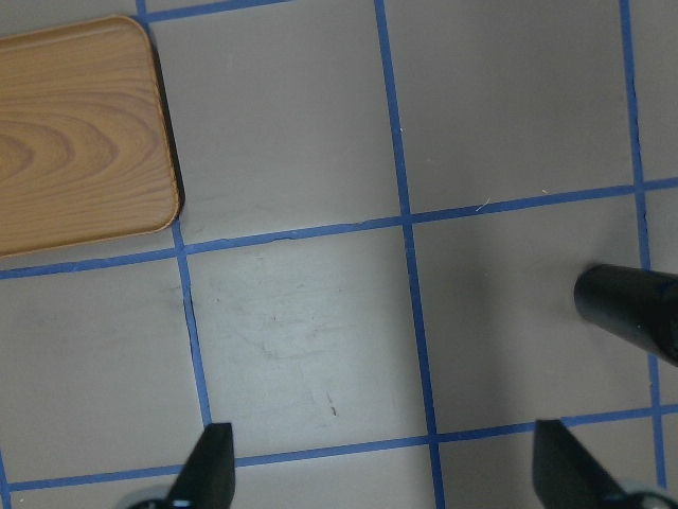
What's the camera's distance to point (82, 88), in centimetres?
Answer:
50.4
does the camera sit more than 93cm from point (265, 20)
(Y/N)
Answer:
N
Tell me how far into the scene point (495, 58) sits, measured from the camera. Answer in centimetres.
Answer:
49.6
Would you say point (174, 317) sits under 42cm away from the camera? (Y/N)
Answer:
N
